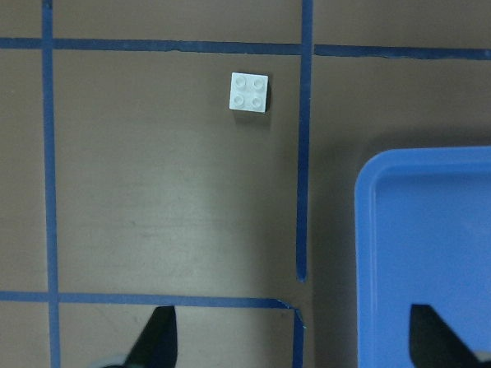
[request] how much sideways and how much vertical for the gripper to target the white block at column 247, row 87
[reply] 3 centimeters to the left, 11 centimeters up
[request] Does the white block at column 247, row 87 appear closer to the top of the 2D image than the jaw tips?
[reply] Yes
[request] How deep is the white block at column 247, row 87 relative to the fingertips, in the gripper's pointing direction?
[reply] Roughly 19 centimeters
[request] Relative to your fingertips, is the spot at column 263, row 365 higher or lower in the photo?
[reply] Lower
